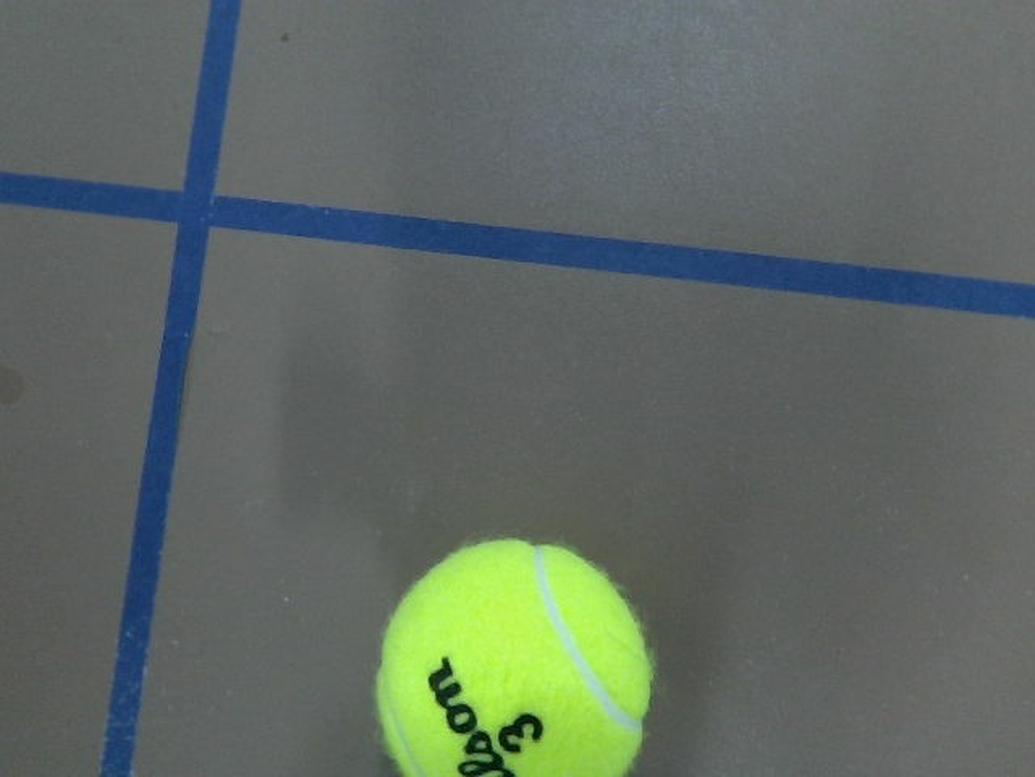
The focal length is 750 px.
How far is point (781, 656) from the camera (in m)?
0.225
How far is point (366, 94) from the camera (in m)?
0.235
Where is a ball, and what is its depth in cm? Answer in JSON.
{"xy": [515, 672], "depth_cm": 16.4}
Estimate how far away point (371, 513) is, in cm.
23.2
